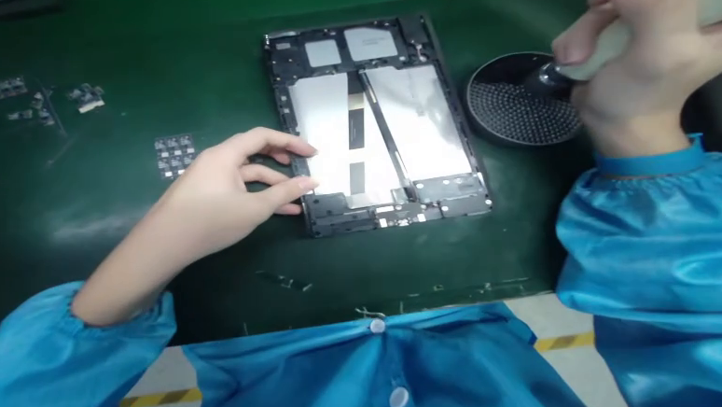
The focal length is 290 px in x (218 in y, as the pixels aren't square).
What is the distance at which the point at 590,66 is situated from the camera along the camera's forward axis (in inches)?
7.88

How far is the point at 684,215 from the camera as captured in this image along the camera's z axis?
0.707ft

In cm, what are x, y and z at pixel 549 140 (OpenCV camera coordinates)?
(16.6, -7.7, 28.1)

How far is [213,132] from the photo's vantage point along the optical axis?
0.826 ft

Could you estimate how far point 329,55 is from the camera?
0.790 feet

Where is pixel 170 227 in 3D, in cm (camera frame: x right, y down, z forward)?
(-11.1, 1.8, 15.9)

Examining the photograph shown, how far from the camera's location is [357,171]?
0.243 m

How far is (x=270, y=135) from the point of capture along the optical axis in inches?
7.94

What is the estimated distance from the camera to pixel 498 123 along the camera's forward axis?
0.903 feet

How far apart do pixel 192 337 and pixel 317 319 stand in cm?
10.7

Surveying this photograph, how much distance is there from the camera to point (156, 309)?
208mm

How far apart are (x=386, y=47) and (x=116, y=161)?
11.37 inches

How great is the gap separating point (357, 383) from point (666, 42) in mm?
384

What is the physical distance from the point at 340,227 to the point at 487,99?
0.207 metres

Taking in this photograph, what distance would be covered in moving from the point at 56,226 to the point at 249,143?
229 mm

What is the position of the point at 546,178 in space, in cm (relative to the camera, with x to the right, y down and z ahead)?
(16.6, -3.3, 29.1)

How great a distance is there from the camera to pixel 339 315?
0.267m
